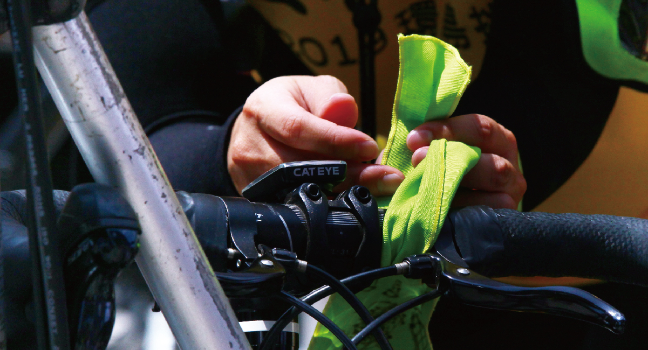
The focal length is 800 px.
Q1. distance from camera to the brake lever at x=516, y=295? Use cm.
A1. 41 centimeters.

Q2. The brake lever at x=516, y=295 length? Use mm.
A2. 115 millimeters.

